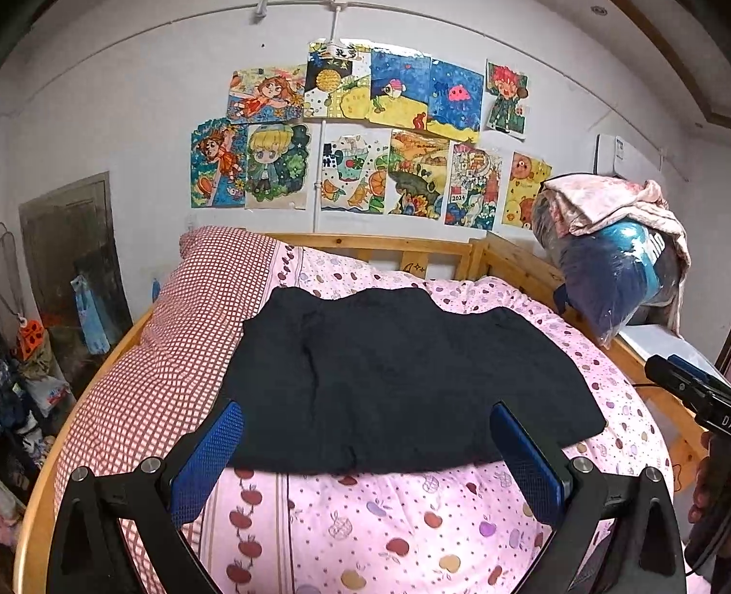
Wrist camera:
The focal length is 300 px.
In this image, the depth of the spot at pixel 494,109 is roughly 105.9 cm.
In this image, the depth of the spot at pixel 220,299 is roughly 46.9 cm.
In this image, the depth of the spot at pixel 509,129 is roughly 110.6 cm.
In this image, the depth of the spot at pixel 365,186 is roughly 115.1 cm.
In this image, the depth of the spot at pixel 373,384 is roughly 27.1 cm.
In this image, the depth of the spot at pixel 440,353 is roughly 32.8 cm.
